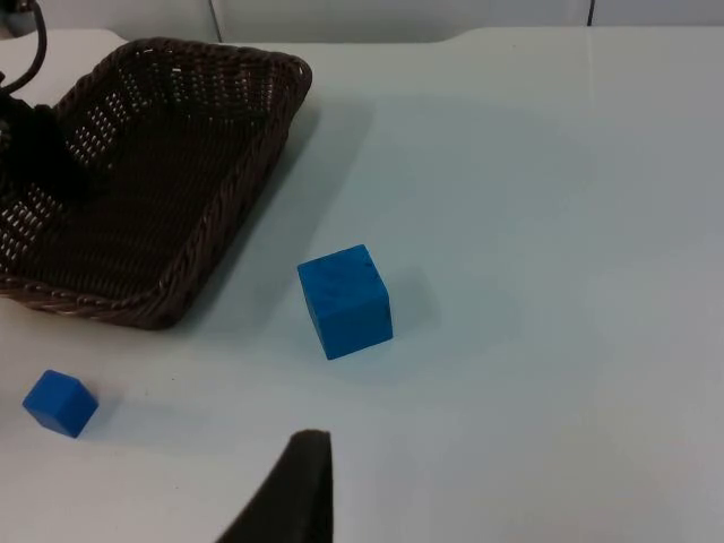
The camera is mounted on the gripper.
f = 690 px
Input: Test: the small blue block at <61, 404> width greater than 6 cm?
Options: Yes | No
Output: No
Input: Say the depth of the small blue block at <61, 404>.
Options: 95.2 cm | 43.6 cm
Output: 43.6 cm
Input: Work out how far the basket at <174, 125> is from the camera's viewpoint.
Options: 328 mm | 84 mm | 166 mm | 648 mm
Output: 648 mm
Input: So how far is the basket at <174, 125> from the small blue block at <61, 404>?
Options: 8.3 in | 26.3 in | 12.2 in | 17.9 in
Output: 12.2 in
